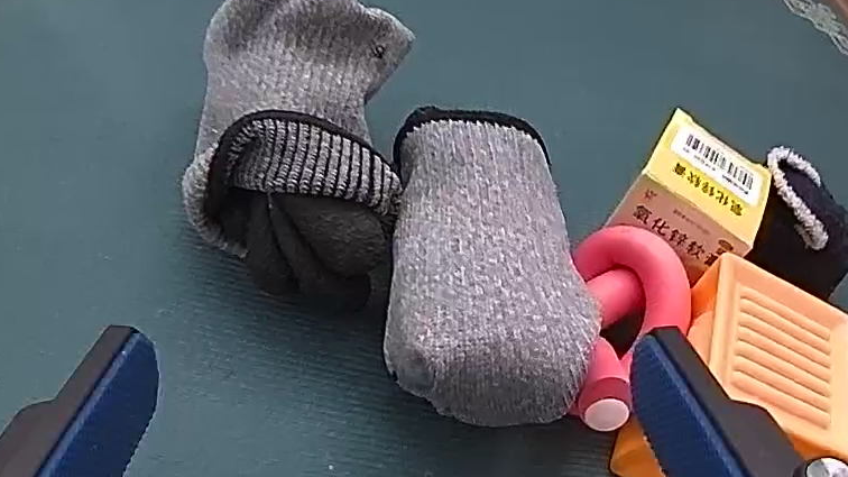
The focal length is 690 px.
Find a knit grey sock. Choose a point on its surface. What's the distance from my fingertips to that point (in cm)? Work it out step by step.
Where the fingertips would meet: pixel (390, 324), depth ≈ 13.1 cm
Knit grey sock: pixel (478, 276), depth ≈ 16.0 cm
Ahead = object depth - fingertip depth = 16.0 - 13.1 = 2.9 cm
Right of the fingertips ≈ 2.1 cm
Down from the fingertips ≈ -0.4 cm
Straight-line distance = √(ahead² + right² + down²) = √(2.9² + 2.1² + (-0.4)²) = 3.6 cm
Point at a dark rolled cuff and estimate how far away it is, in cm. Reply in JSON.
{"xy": [814, 226], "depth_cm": 21.4}
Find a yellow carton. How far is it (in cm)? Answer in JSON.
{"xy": [702, 192], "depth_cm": 20.5}
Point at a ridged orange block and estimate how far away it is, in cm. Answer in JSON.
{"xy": [786, 355], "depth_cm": 16.4}
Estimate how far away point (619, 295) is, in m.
0.199
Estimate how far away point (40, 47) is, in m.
0.252
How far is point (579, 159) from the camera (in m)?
0.286
